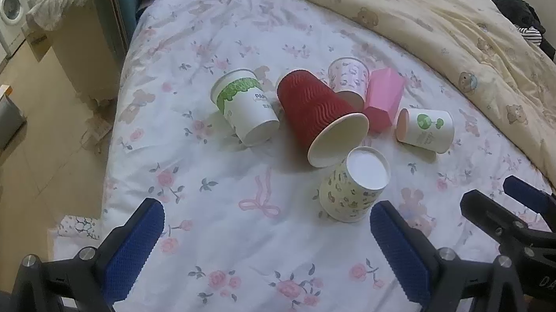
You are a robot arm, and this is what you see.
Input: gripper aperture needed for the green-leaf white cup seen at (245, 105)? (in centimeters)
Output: about 5.6 cm
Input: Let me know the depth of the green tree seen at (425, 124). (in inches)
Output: about 11.8 in
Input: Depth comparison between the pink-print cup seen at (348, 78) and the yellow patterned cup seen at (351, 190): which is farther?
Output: the pink-print cup
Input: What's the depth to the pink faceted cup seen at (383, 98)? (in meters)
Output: about 0.327 m
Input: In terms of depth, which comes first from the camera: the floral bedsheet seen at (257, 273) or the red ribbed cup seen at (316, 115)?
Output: the floral bedsheet
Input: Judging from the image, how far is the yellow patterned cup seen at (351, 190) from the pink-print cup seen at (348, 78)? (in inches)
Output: about 6.8 in
